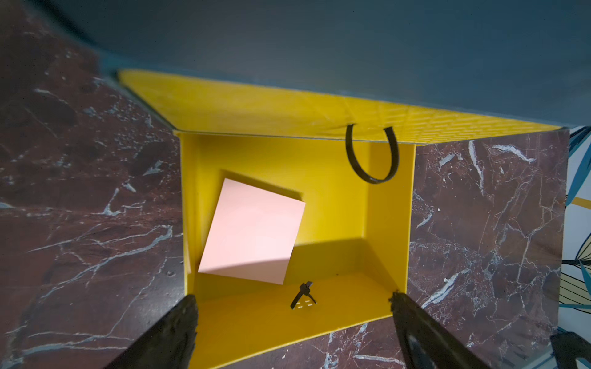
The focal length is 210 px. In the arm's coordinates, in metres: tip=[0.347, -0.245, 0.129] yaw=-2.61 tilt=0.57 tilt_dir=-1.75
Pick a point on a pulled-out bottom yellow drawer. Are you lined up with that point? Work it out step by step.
Pulled-out bottom yellow drawer: pixel (349, 254)
Going straight down, the gripper lands at: (252, 238)
Gap right in the image ≈ 0.114 m
Gap up in the image ≈ -0.033 m
Image right, in the arm's axes = (cos(yaw), sin(yaw)) = (cos(-2.61), sin(-2.61)) = (-0.862, -0.507)
Image up, in the arm's axes = (-sin(yaw), cos(yaw)) = (0.507, -0.862)
Move = gap right × image right + gap up × image up = 0.114 × (-0.862, -0.507) + (-0.033) × (0.507, -0.862) = (-0.115, -0.029) m
Goal = tip + move = (0.347, -0.245) + (-0.115, -0.029) = (0.232, -0.274) m
Length of the move = √((-0.115)² + (-0.029)²) = 0.119 m
Lined up (within 0.02 m)? 0.119 ≥ 0.02, so no
